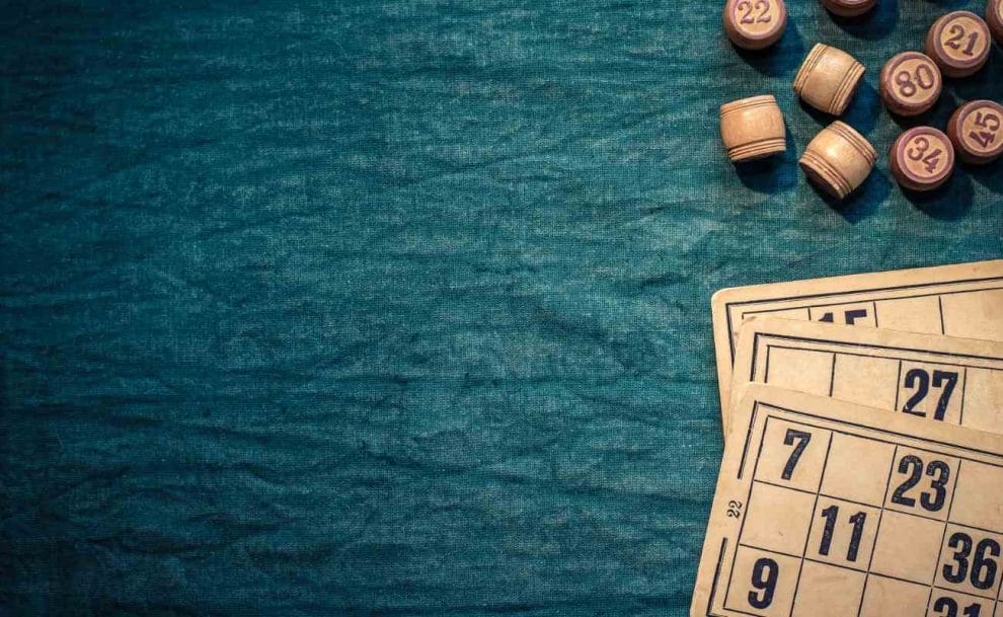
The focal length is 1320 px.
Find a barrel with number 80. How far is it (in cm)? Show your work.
Pixel: (910, 83)
Opposite edges: (895, 112), (925, 55)
Apparent size = sqrt((925 - 895)**2 + (112 - 55)**2) = 64 px
Real size ~ 2.1 cm
Distance = focal length * real size / apparent size = 1320 * 2.1 / 64 = 43.3 cm
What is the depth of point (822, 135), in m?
0.424
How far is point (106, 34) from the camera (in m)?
0.447
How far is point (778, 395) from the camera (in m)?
0.419
